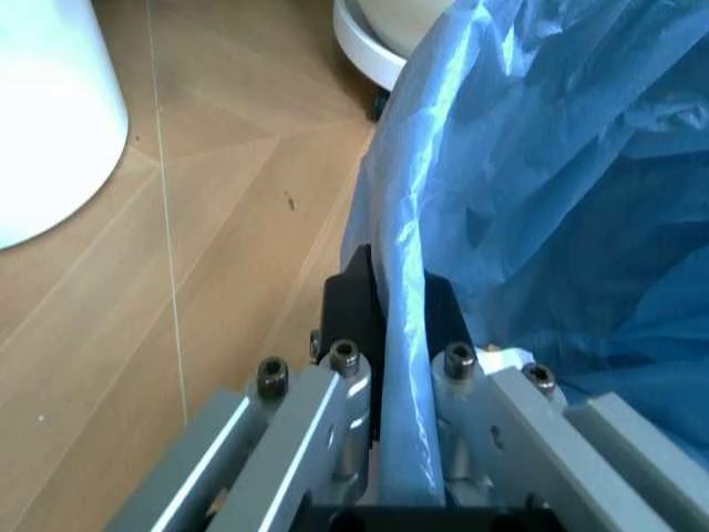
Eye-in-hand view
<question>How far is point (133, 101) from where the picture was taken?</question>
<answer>658 mm.</answer>
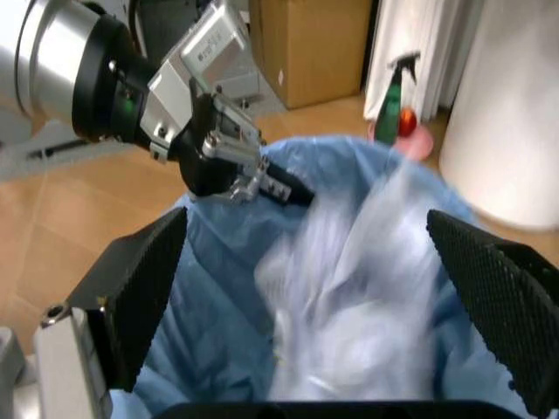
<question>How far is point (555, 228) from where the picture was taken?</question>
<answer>734 mm.</answer>
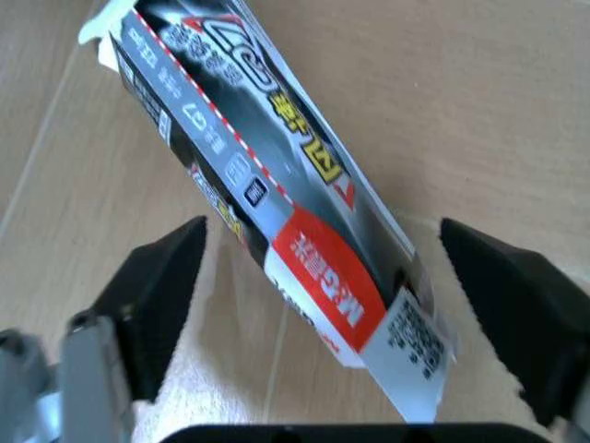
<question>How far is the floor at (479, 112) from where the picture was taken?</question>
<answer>174 mm.</answer>
